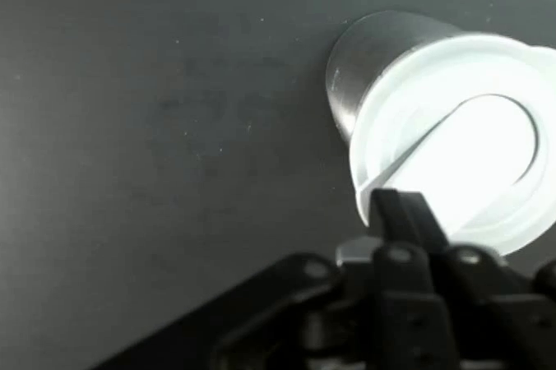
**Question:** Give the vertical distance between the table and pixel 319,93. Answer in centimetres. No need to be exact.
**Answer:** 0

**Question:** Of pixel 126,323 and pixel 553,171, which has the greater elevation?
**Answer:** pixel 553,171

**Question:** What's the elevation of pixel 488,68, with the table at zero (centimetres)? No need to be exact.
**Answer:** 24

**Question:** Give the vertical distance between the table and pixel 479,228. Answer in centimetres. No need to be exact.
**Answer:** 25

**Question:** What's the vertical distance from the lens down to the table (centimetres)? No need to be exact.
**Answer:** 46

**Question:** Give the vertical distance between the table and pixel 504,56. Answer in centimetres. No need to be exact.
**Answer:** 24

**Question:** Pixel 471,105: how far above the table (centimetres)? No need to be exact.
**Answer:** 25

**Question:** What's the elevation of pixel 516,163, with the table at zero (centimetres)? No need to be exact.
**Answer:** 25

